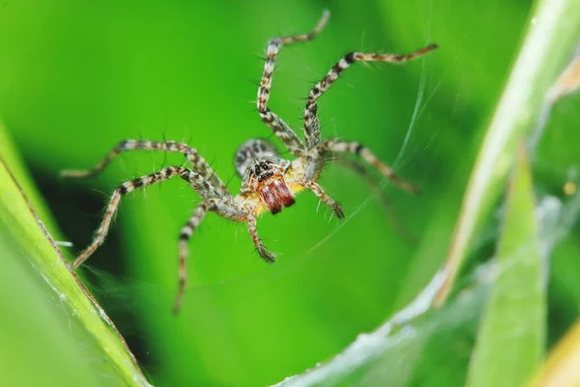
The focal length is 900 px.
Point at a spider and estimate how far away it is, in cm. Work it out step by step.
Position in the image: (253, 162)
Opposite edges: (71, 263), (436, 45)
Size in pixels = √((436 − 71)² + (263 − 45)²) = 425 px
Real size ≈ 3.1 cm
Depth = focal length × real size ÷ size in pixels = 900 × 3.1 ÷ 425 = 6.6 cm
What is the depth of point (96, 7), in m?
0.063
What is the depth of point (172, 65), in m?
0.063
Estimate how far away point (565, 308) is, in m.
0.061
